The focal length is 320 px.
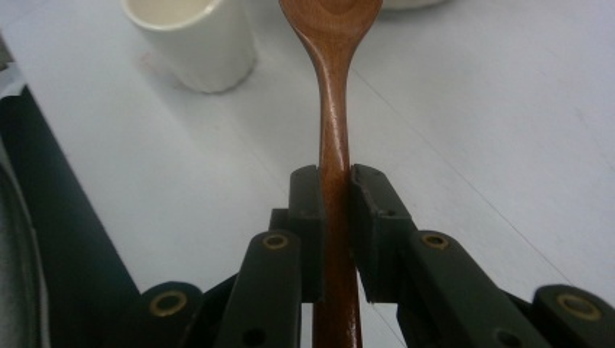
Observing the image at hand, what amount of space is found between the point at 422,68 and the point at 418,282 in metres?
0.193

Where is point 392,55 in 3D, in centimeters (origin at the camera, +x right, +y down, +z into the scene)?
(6.1, -8.4, 22.5)

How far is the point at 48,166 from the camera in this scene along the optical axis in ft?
0.961

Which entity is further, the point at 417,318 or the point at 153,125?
the point at 153,125

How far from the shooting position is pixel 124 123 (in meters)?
0.229

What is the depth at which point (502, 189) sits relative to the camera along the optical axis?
0.629 ft

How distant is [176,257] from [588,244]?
0.245 metres

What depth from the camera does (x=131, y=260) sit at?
20.0 cm

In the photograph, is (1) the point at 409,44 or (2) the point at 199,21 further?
(1) the point at 409,44

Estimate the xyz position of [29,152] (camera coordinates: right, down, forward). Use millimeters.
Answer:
(-266, -20, 300)

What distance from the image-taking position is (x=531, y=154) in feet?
0.645

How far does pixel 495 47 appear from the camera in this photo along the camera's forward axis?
22.0cm

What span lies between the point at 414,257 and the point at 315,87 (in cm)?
17.7

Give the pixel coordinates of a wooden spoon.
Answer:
(332, 87)

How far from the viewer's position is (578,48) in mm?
214

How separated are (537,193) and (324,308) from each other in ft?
0.565

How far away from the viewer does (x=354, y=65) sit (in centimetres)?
22.5

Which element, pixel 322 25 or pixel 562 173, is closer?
pixel 322 25
